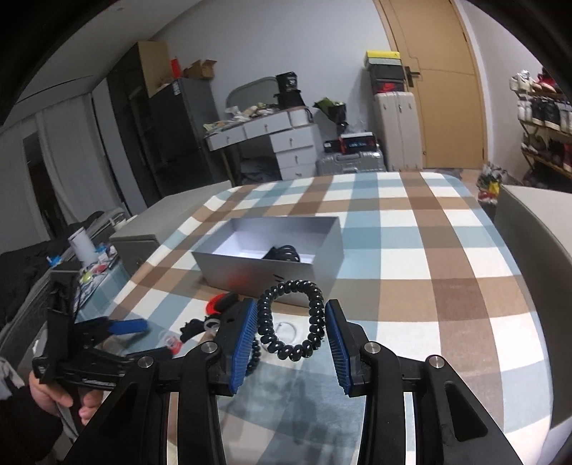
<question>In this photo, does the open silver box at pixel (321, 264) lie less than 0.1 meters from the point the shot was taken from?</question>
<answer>No.</answer>
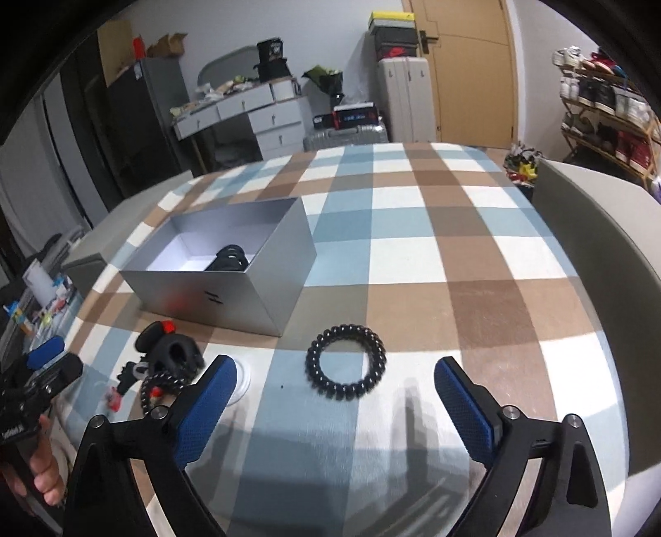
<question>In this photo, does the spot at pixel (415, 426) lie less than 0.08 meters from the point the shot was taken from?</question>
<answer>No.</answer>
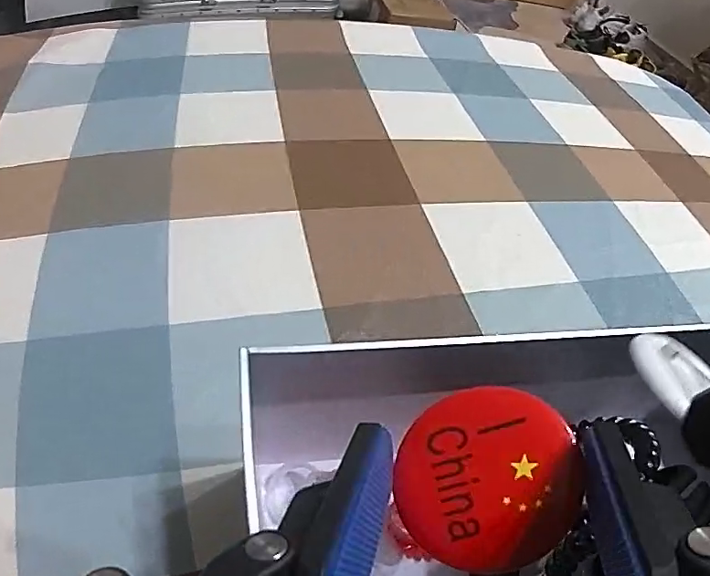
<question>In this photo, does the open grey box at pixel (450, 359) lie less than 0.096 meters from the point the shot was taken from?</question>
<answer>No.</answer>
